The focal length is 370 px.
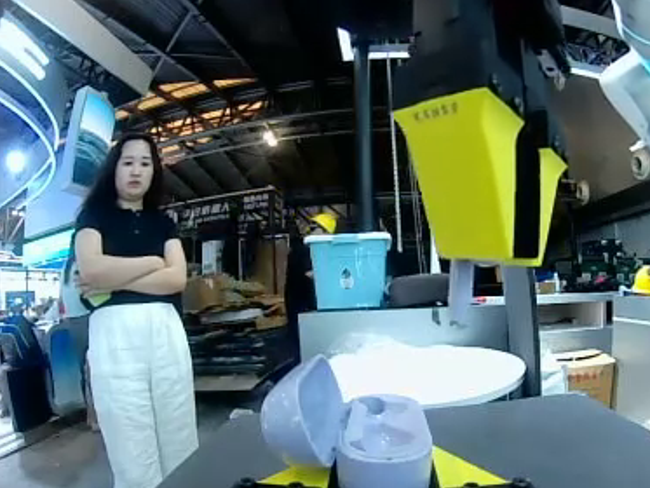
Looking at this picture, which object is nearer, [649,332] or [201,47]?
[649,332]

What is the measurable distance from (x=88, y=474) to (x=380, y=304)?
1.913 m

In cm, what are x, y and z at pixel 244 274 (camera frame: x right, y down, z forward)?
(-136.9, 48.5, 615.3)

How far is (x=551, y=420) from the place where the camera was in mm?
440

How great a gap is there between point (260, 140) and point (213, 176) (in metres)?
1.283

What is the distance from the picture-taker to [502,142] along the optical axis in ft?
0.239

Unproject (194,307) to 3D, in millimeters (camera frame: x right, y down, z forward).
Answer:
(-1178, 522, 3105)

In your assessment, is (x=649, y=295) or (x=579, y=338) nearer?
(x=649, y=295)

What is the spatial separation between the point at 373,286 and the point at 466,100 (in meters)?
1.416

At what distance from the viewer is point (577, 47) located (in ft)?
8.869

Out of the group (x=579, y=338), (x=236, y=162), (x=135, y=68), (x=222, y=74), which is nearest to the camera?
(x=579, y=338)

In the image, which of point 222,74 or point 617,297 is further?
point 222,74

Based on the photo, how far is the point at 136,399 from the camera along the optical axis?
0.882 meters

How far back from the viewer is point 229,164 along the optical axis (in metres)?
6.924

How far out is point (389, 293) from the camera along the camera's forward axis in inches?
54.51

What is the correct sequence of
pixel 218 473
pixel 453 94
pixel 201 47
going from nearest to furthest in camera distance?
1. pixel 453 94
2. pixel 218 473
3. pixel 201 47

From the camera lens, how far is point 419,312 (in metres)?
1.312

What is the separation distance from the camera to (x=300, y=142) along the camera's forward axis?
6686mm

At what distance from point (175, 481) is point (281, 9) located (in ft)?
14.606

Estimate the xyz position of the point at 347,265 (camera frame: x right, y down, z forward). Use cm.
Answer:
(9.2, 8.8, 148.8)

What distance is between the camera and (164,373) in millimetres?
980

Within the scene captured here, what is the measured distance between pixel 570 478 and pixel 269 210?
6274 millimetres

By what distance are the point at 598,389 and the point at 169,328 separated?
2398 millimetres
